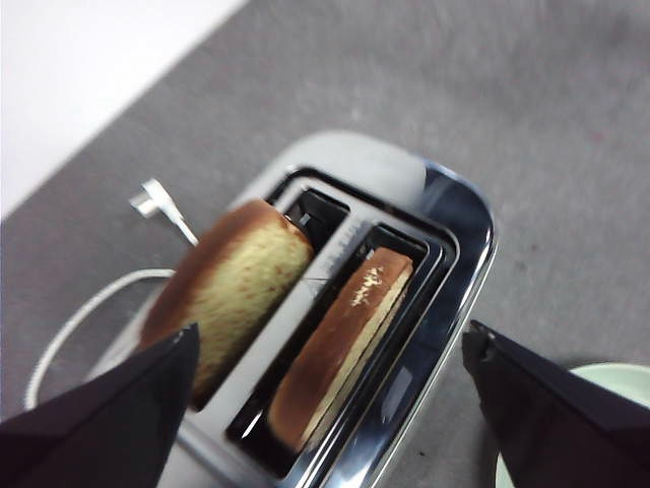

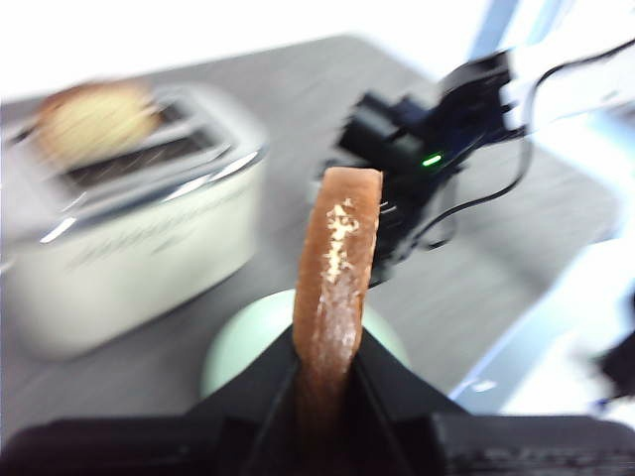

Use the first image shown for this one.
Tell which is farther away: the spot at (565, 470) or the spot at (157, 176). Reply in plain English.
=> The farther one is the spot at (157, 176).
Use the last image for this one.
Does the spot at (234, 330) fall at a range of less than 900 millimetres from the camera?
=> Yes.
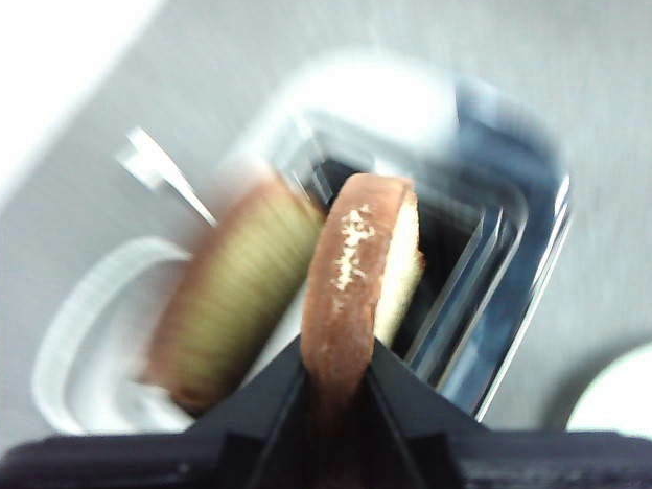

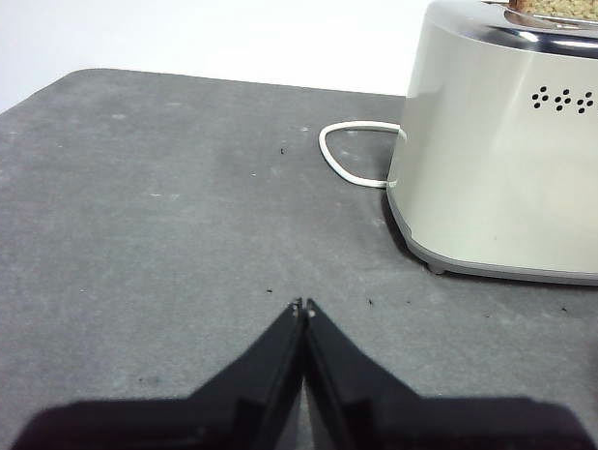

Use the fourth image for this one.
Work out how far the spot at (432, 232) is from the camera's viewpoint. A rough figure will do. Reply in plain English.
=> About 330 millimetres from the camera.
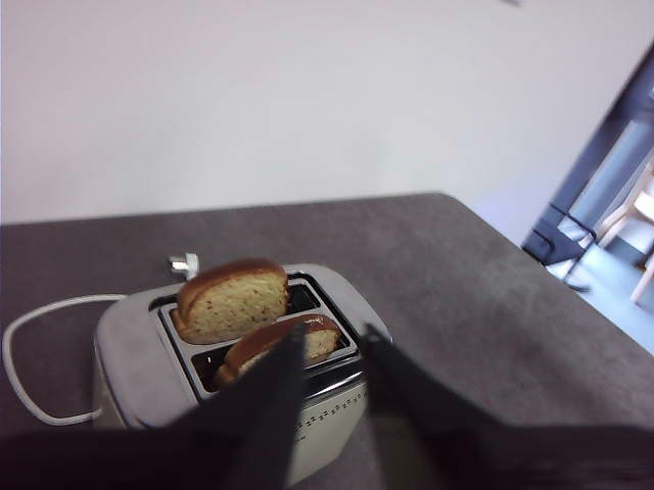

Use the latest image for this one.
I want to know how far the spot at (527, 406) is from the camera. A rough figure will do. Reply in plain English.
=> I'd estimate 698 millimetres.
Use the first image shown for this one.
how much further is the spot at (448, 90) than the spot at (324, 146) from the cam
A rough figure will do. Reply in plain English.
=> Estimated 250 millimetres.
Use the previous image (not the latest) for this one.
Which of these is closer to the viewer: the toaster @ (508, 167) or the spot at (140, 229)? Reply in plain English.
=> Should be the toaster @ (508, 167).
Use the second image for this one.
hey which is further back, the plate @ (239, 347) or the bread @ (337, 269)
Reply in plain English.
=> My answer is the plate.
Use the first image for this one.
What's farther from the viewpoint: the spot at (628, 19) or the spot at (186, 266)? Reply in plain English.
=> Looks like the spot at (628, 19).
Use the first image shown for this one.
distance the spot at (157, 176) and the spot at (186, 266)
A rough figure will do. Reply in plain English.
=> The distance is about 371 millimetres.
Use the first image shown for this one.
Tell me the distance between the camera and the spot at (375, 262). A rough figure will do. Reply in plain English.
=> Approximately 228 millimetres.
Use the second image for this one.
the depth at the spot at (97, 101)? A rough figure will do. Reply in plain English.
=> The spot at (97, 101) sits about 403 millimetres away.
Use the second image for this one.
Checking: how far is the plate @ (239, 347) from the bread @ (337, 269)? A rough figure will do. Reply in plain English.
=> Around 410 millimetres.
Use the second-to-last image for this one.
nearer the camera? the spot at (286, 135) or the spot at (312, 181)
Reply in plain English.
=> The spot at (312, 181), it seems.
